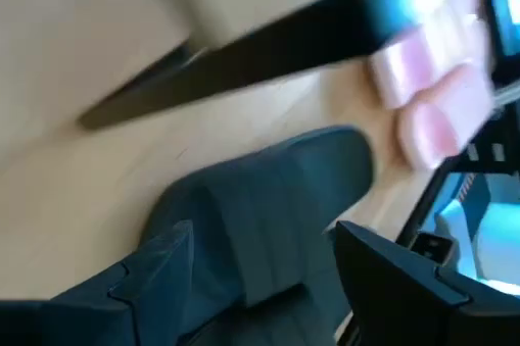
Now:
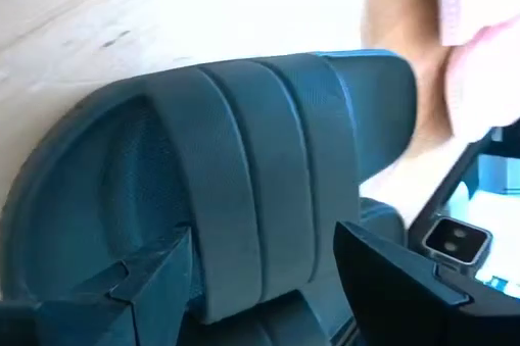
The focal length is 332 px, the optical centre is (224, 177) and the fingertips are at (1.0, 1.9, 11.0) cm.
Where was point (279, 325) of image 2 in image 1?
[298, 310]
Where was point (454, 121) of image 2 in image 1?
[411, 160]
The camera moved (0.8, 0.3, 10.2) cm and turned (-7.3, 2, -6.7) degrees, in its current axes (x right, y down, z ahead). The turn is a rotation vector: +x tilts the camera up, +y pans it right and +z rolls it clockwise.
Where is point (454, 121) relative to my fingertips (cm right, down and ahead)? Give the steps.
Match in image 1: (411, 160)
Lens distortion: small
Corrected for the turn = (411, 160) rotated by (7.3, -2, 6.7) degrees = (401, 139)
Shift in x = 401 - 454 = -53 px
Pixels from centre = 401 - 224 = 177 px
Depth = (focal length * move right - pixels from centre * move ahead) / shift = (332 * 0.8 - 177 * 10.2) / (-53) = (265.6 - 1805.4) / (-53) = -1539.8 / (-53) = 29.1 cm
Right of the camera ~ 20.4 cm
Down from the camera ~ -4.9 cm
Offset = (right, down, depth) - fingertips = (20.4, -4.9, 29.1) - (1.0, 1.9, 11.0) = (19.4, -6.8, 18.1) cm
Between the fingers? no
